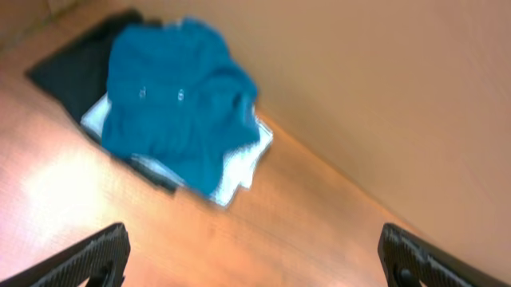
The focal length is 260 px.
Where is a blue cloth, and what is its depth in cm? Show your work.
Position in the image: (181, 88)
Edge pixels: (109, 67), (258, 133)
Size in the image = sqrt((258 - 109)**2 + (133 - 67)**2) = 163 px
Actual size ~ 28.2 cm
Depth = focal length * actual size / size in the image = 260 * 28.2 / 163 = 45.0 cm
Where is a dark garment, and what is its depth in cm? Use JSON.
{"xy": [69, 74], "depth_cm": 42.2}
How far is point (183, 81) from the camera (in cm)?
44.8
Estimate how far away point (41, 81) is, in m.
0.412
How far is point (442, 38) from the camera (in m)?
0.301
